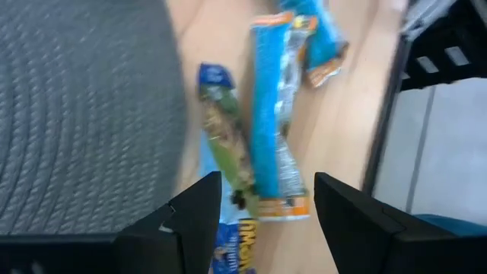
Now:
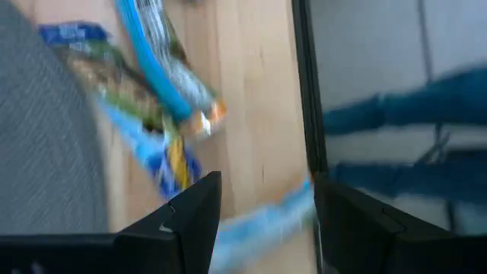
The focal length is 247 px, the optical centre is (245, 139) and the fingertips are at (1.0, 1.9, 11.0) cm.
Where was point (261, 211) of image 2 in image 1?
out of view
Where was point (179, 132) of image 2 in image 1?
[258, 212]
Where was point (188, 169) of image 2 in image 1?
[252, 259]
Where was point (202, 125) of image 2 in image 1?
[281, 213]
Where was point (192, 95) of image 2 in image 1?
[286, 184]
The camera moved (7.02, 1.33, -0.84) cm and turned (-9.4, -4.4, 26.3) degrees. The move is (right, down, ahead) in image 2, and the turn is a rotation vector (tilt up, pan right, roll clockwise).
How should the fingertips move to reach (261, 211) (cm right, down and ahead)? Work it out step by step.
Match in image 1: out of view, so can't triangulate
Depth ≈ 15.6 cm
Right of the camera = (x - centre x) × depth / focal length = (261 - 245) × 15.6 / 247 = 1.0 cm
Down from the camera = (y - centre y) × depth / focal length = (211 - 139) × 15.6 / 247 = 4.5 cm
From the fingertips = (right, down, depth) - fingertips = (1.0, 4.5, 15.6) - (1.0, 1.9, 11.0) = (0.0, 2.6, 4.6) cm
If I closed now, would that point be between the fingertips? no
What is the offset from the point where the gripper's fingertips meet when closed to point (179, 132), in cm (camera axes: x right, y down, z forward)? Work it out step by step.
Match in image 1: (258, 212)
Lens distortion: small
With the camera's turn undone = (258, 212) rotated by (9.4, 4.4, -26.3) degrees = (297, 154)
Parallax in x = 297 - 179 = 118 px
Pixels from centre = 297 - 245 = 52 px
Depth = (focal length × move right - pixels from centre × move ahead) / parallax = (247 × 7.02 - 52 × (-0.84)) / 118 = (1733.94 - (-43.68)) / 118 = 1777.62 / 118 = 15.1 cm
Right of the camera = (x - centre x) × depth / focal length = (179 - 245) × 15.1 / 247 = -4.0 cm
Down from the camera = (y - centre y) × depth / focal length = (132 - 139) × 15.1 / 247 = -0.4 cm
From the fingertips = (right, down, depth) - fingertips = (-4.0, -0.4, 15.1) - (1.0, 1.9, 11.0) = (-5.0, -2.3, 4.1) cm
If I closed now, would that point be between the fingertips? no
